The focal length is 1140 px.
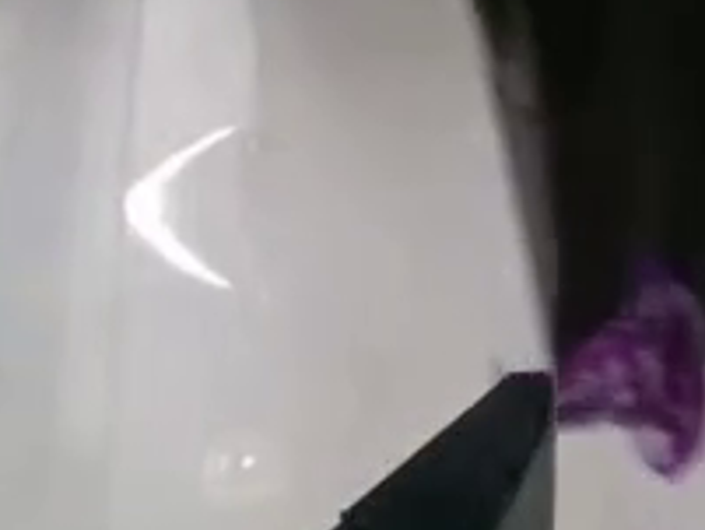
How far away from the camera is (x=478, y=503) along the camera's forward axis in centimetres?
7.8

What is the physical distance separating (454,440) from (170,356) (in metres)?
0.268

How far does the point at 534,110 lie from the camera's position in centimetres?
11.0

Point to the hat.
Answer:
[640, 380]

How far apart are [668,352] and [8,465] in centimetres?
25.4

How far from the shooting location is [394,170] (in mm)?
385

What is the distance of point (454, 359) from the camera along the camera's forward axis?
35.0 cm

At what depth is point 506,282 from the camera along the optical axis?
1.194 ft

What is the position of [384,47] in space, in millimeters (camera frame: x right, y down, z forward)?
(13, -77, 411)

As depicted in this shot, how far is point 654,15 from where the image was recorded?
10.5cm

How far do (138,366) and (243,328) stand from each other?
0.031m

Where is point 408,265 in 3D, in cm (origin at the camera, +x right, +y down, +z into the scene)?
(1.9, 0.0, 36.7)

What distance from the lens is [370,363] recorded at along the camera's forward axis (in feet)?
1.148

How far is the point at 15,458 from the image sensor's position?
1.102 ft

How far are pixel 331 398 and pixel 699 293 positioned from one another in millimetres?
234
